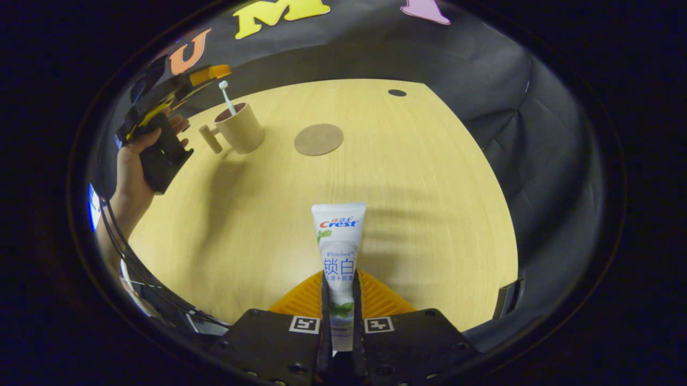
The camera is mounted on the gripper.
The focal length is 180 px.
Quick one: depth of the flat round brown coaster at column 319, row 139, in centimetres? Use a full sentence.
From the lens, the flat round brown coaster at column 319, row 139 is about 30.6 centimetres away.
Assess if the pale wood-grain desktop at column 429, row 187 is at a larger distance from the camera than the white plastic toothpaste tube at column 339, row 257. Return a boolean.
True
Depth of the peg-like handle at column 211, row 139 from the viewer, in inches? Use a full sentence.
Along the camera's viewing axis, the peg-like handle at column 211, row 139 is 9.3 inches out.
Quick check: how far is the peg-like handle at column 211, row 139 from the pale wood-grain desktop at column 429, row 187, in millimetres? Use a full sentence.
The Euclidean distance from the peg-like handle at column 211, row 139 to the pale wood-grain desktop at column 429, row 187 measures 398 millimetres.
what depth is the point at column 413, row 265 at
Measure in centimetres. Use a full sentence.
The range from the camera to the point at column 413, row 265 is 19.2 centimetres.
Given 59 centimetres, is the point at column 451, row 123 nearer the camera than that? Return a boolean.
True
